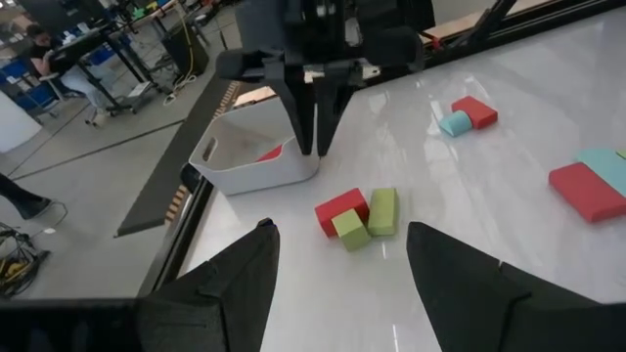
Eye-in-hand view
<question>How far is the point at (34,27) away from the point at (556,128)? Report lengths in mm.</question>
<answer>5137 mm</answer>
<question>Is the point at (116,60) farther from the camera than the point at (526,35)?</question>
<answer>Yes</answer>
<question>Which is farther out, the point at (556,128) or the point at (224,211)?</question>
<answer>The point at (224,211)</answer>
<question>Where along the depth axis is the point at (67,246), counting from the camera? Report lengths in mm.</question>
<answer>2422 mm</answer>
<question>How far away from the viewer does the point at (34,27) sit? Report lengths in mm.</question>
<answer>3661 mm</answer>
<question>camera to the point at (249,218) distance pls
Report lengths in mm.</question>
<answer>480 mm</answer>
